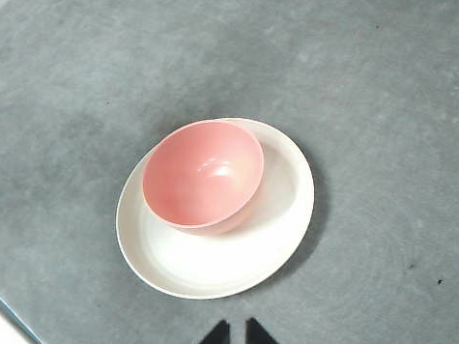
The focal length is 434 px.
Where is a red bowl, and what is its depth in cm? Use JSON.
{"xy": [202, 175], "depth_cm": 45.6}
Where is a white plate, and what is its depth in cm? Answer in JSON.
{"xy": [276, 211], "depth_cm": 42.5}
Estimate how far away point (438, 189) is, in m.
0.40
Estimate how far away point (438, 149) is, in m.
0.42
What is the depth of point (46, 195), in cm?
51.7
